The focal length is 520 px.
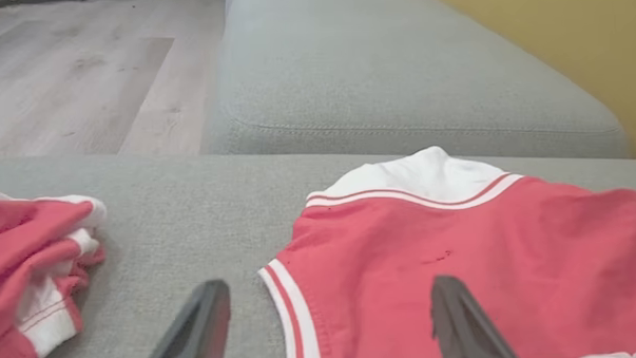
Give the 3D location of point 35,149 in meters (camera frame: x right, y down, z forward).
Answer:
(-0.693, -0.071, 1.290)

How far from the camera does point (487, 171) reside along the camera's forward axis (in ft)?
1.222

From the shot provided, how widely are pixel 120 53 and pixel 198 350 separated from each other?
2196mm

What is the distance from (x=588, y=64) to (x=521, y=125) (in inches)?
11.38

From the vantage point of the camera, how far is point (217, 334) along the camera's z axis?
90 millimetres

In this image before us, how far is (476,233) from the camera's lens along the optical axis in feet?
1.010

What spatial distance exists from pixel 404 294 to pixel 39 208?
216mm

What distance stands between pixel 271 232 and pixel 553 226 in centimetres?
17.1

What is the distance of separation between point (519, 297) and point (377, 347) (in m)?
0.086

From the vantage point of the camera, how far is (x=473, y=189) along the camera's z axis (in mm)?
364

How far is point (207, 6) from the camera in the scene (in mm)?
2978

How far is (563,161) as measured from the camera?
45.7 centimetres

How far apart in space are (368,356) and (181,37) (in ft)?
7.608

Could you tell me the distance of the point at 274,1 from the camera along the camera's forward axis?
3.748 feet

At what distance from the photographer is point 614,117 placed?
0.705 meters

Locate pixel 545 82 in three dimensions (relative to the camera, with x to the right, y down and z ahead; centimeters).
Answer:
(32.6, -13.6, 75.0)

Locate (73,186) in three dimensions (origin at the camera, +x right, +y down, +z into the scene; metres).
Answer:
(-0.181, 0.006, 0.386)

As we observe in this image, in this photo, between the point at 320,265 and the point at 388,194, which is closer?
the point at 320,265

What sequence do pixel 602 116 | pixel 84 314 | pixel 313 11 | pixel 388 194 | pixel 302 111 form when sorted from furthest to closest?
pixel 313 11 > pixel 602 116 > pixel 302 111 > pixel 388 194 > pixel 84 314

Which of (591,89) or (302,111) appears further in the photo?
(591,89)

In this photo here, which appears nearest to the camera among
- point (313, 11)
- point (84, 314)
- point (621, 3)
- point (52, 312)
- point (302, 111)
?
point (52, 312)

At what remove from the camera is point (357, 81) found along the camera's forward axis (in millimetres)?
685

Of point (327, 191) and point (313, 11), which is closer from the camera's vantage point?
point (327, 191)
